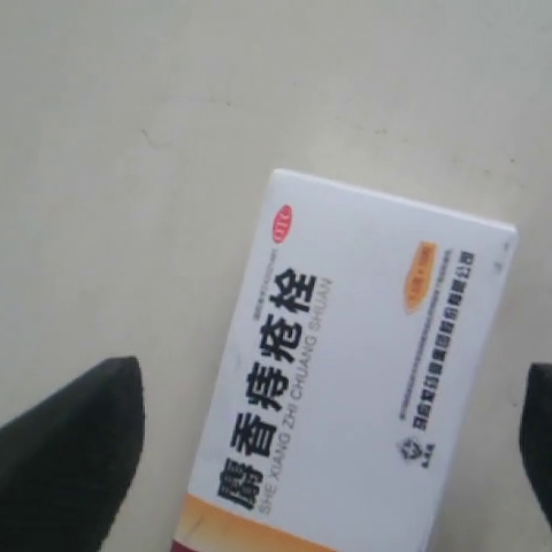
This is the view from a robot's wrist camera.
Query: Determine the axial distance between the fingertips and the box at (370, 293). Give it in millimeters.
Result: 21 millimeters.
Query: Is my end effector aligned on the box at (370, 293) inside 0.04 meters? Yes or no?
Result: Yes.
